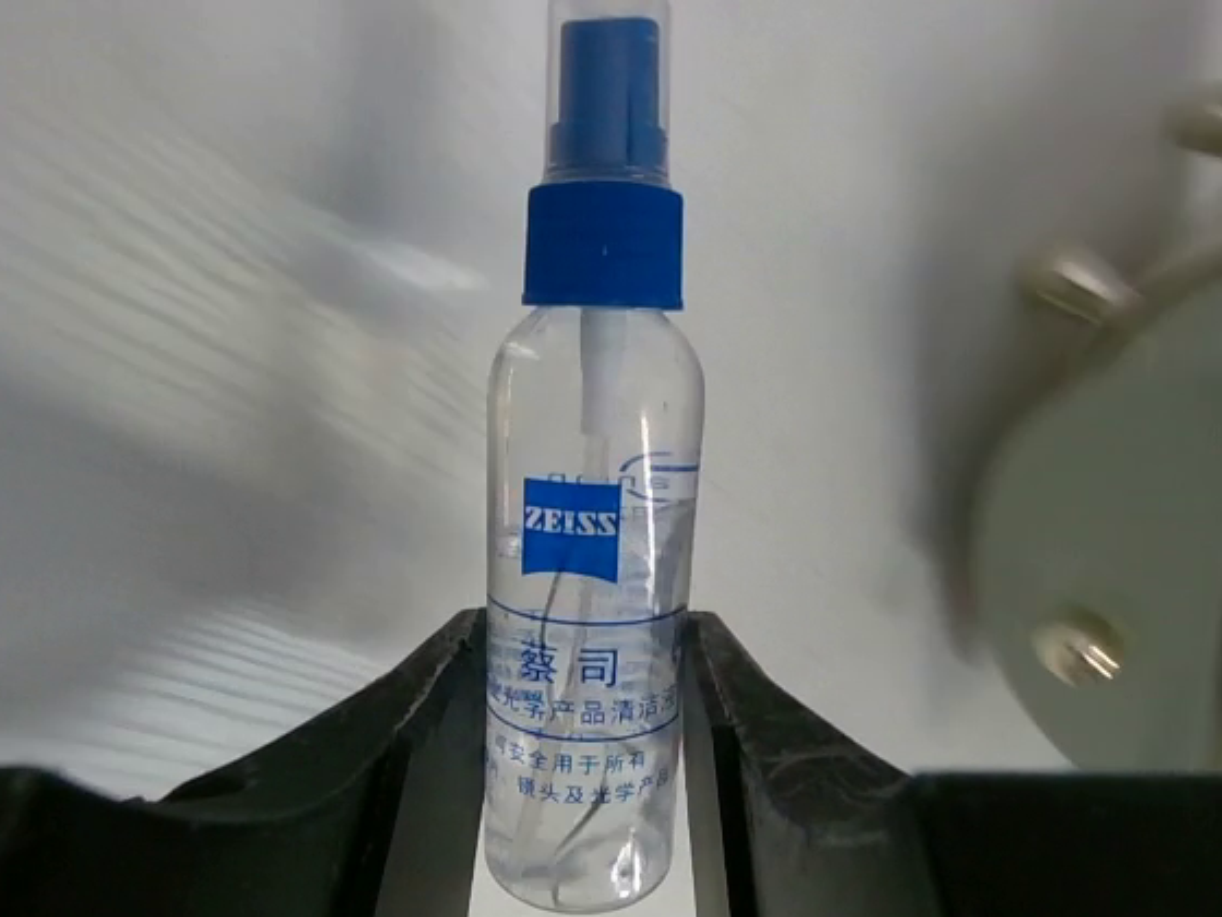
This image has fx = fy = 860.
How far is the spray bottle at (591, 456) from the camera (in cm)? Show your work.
True size ≈ 3.0 cm
Opposite edges: (486, 455), (698, 458)
Size in the image = √((698 − 486)² + (458 − 455)²) = 212 px
Depth = focal length × true size / size in the image = 860 × 3.0 / 212 = 12.2 cm
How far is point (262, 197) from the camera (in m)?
0.128
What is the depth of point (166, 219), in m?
0.121
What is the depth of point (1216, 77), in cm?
30.9
